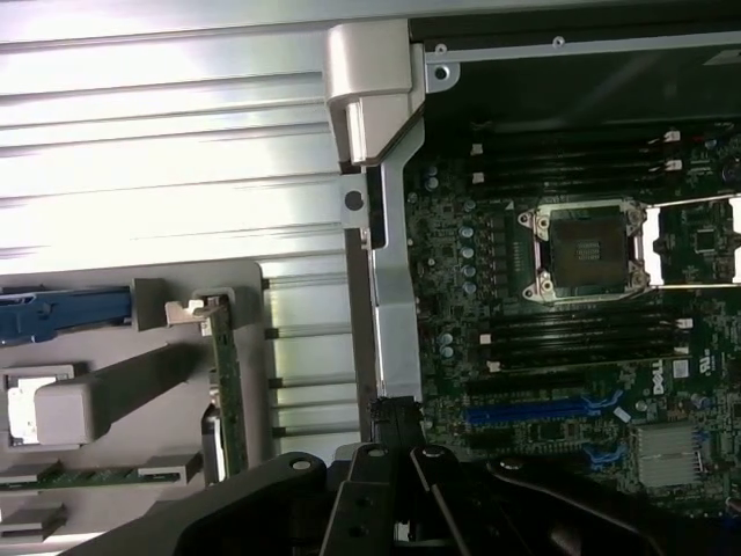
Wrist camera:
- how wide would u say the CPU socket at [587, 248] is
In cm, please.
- 8.1 centimeters
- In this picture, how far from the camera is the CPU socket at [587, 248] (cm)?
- 34.0 centimeters
